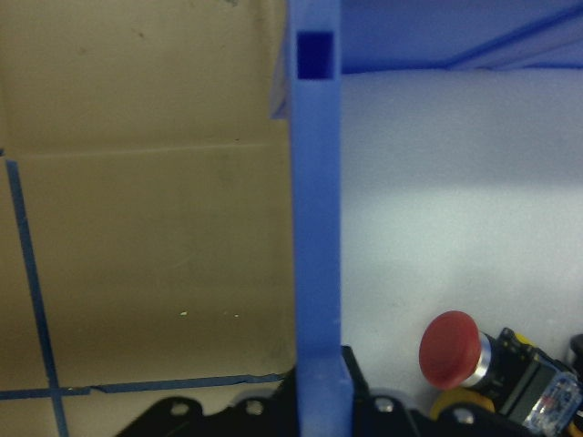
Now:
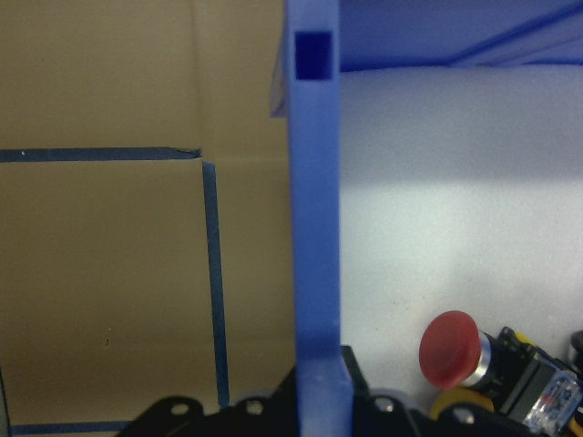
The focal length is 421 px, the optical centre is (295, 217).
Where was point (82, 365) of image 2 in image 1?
out of view
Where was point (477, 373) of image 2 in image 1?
moved
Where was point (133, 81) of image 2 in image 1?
out of view
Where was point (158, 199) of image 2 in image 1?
out of view
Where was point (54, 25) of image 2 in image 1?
out of view
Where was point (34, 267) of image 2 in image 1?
out of view
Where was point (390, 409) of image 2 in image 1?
on the gripper
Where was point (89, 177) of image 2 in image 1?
out of view
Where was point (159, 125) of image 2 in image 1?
out of view
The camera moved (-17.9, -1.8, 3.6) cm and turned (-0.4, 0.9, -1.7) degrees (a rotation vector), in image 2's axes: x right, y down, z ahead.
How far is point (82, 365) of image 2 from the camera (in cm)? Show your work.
In image 1: out of view, so can't triangulate
Estimated depth ≈ 36.7 cm
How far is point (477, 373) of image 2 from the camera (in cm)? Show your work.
In image 1: it moved, so can't triangulate
Estimated depth ≈ 29.2 cm
